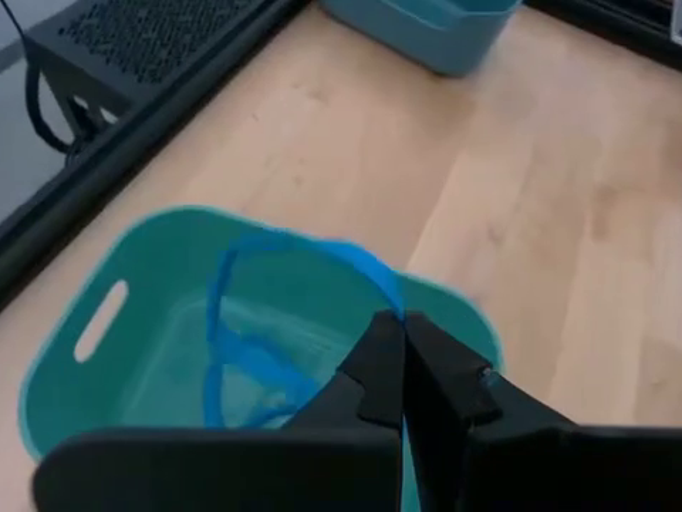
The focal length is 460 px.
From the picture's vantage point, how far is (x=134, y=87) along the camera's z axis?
2.178 ft

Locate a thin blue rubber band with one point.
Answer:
[272, 330]

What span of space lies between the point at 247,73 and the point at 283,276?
0.178m

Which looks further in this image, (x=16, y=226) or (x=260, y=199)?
(x=260, y=199)

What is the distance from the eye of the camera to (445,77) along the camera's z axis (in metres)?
0.347

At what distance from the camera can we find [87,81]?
0.684 meters

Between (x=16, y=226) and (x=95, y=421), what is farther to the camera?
(x=16, y=226)

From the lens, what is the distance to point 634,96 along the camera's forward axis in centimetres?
37.1

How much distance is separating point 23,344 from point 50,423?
7.7cm

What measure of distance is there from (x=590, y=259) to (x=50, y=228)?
11.75 inches

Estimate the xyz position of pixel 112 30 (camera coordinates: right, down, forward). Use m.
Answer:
(-0.348, -0.344, 0.714)

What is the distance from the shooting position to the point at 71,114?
0.791 m

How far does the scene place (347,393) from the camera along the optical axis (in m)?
0.067

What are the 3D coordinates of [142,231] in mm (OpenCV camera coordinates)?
(-77, -10, 182)

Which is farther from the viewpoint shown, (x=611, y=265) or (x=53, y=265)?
(x=611, y=265)

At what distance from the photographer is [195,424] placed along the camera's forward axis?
0.654ft

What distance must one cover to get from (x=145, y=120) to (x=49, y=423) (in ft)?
0.565

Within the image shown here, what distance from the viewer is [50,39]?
0.688 metres
